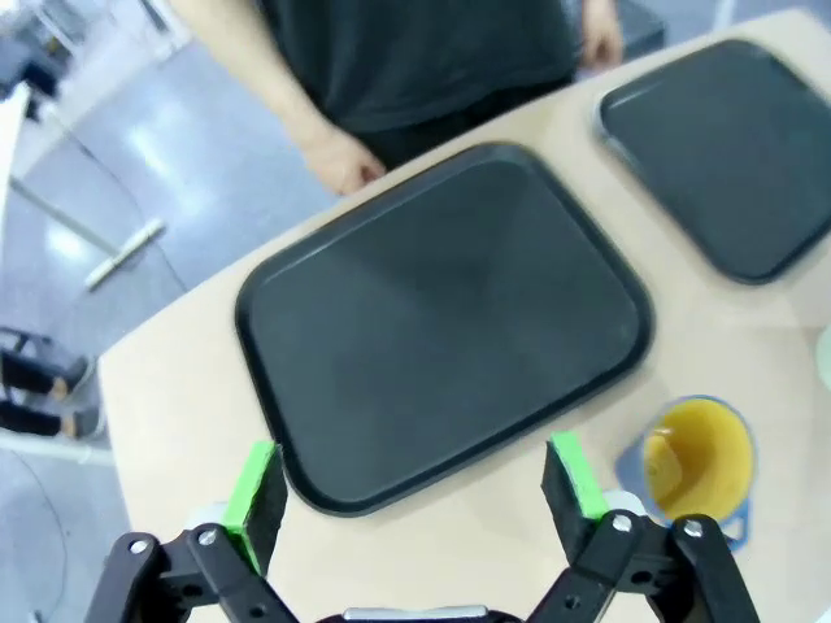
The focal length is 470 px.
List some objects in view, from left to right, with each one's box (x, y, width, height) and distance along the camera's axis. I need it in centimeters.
black tray: [236, 145, 416, 370], 40.7 cm
black tray: [600, 40, 231, 244], 40.4 cm
blue and yellow mug: [615, 396, 142, 154], 28.8 cm

